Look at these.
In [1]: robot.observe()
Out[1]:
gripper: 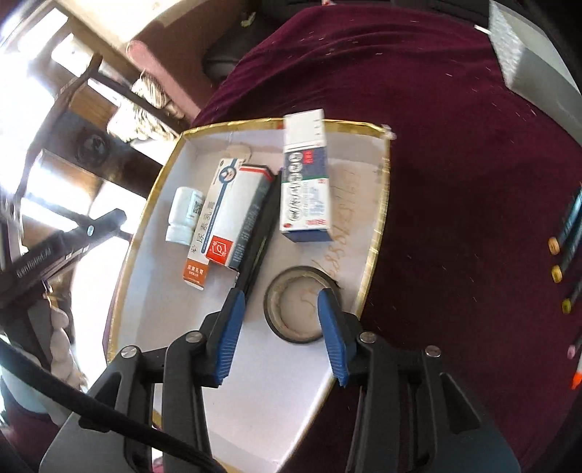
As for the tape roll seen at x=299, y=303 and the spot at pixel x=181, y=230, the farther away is the spot at pixel x=181, y=230.
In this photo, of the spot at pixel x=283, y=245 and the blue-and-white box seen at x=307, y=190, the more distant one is the spot at pixel x=283, y=245.
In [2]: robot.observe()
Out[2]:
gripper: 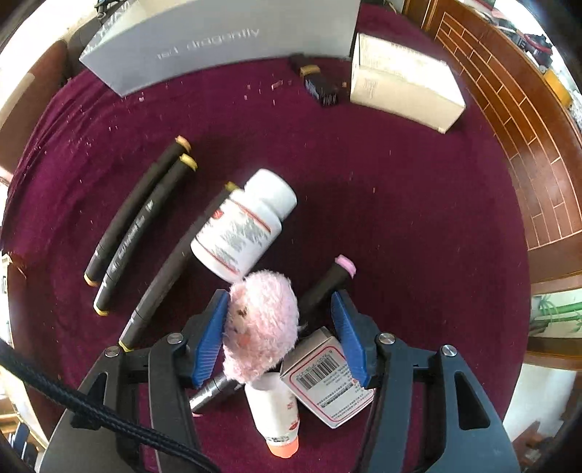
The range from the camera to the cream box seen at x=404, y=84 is 13.1 cm.
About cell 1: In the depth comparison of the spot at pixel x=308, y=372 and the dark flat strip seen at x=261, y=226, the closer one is the spot at pixel x=308, y=372.
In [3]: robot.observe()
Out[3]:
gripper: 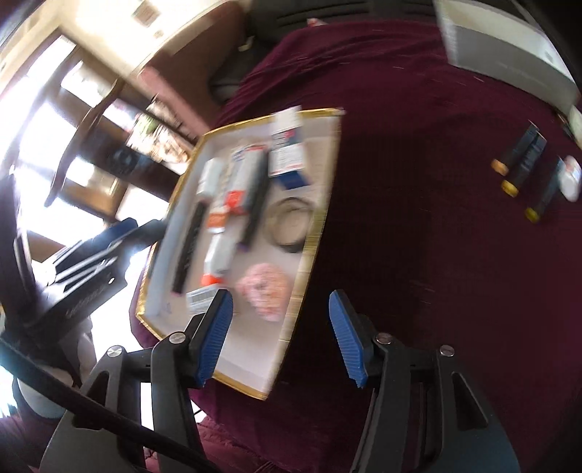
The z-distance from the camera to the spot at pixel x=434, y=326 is 14.4 cm.
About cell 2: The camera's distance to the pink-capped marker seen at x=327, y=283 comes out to 11.8 cm.
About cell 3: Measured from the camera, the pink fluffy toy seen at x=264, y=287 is 20.8 cm away.
